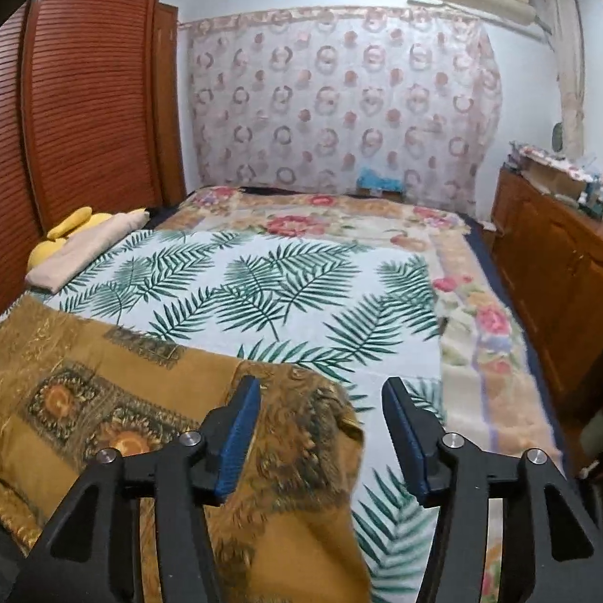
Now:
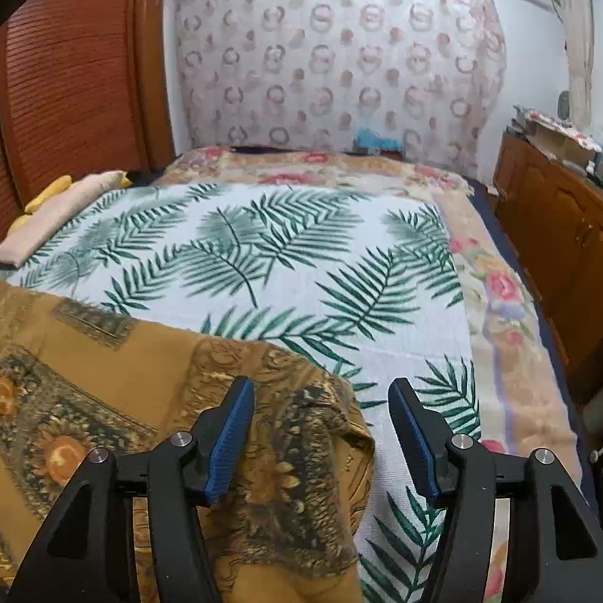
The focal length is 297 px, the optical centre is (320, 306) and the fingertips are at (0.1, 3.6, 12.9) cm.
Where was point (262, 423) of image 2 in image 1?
[288, 412]
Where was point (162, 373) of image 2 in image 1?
[211, 386]
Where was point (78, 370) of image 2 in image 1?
[135, 382]
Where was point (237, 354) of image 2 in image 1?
[270, 372]
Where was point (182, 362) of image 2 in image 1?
[228, 377]
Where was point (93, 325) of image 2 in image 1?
[147, 349]
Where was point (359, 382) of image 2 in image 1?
[353, 394]
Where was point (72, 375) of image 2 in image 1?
[130, 387]
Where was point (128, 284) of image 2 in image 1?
[170, 318]
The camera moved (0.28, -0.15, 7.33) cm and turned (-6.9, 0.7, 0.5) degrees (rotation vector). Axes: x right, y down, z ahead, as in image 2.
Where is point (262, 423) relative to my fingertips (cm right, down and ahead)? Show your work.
Same point in image 1: (288, 412)
Lens distortion: small
With the camera's turn undone = (288, 412) rotated by (6.9, -0.7, -0.5) degrees = (286, 374)
Shift in y = 374 - 423 = -49 px
Pixels from centre = 374 - 306 = 68 px
Depth = (focal length · move down - pixels from centre · move ahead) / shift = (297 · (-0.15) - 68 · 7.33) / (-49) = (-44.55 - 498.44) / (-49) = -542.99 / (-49) = 11.1 cm
Right of the camera ≈ -2.3 cm
Down from the camera ≈ 4.7 cm
Offset = (right, down, depth) - fingertips = (-2.3, 4.7, 11.1) - (0.1, 3.6, 12.9) = (-2.4, 1.1, -1.8) cm
Is that point where the fingertips would close? maybe
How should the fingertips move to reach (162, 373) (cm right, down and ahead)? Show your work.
Same point in image 1: (211, 386)
Lens distortion: too large to triangulate
Depth ≈ 15.3 cm
Right of the camera ≈ -9.2 cm
Down from the camera ≈ 4.0 cm
Offset = (right, down, depth) - fingertips = (-9.2, 4.0, 15.3) - (0.1, 3.6, 12.9) = (-9.3, 0.4, 2.4) cm
Is that point where the fingertips would close? no
